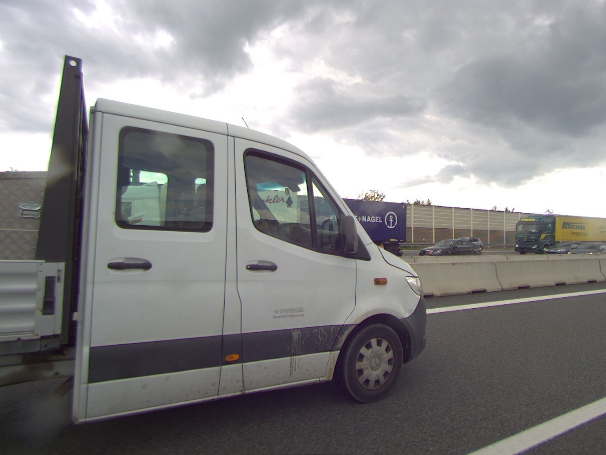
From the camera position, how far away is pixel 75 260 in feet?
7.47

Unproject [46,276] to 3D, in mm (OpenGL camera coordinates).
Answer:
(-1461, -269, -2190)

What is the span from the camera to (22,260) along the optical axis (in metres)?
2.14

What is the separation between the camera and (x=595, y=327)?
231 inches

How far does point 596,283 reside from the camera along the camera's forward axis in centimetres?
1145

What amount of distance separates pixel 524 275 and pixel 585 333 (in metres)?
5.81

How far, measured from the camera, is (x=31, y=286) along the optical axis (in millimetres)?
2157

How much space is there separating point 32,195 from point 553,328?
22.9ft

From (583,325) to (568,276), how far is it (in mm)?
7234

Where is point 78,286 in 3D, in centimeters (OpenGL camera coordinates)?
(-133, -33, -227)

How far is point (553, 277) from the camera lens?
11.6 metres

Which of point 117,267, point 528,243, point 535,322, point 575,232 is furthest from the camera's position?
point 575,232

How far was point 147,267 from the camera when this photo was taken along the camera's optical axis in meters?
2.52

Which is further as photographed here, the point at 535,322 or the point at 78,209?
the point at 535,322

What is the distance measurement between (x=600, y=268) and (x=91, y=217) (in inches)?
653

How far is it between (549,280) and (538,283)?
0.72 meters

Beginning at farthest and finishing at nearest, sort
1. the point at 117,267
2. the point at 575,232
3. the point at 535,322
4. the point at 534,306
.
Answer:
the point at 575,232
the point at 534,306
the point at 535,322
the point at 117,267

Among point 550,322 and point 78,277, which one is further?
point 550,322

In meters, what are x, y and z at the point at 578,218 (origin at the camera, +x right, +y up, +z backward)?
(29.38, 0.87, -38.63)

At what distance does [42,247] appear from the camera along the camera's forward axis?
2209mm

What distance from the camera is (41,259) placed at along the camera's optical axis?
7.12 feet

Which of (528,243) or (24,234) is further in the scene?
(528,243)

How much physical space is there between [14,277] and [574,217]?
155 feet
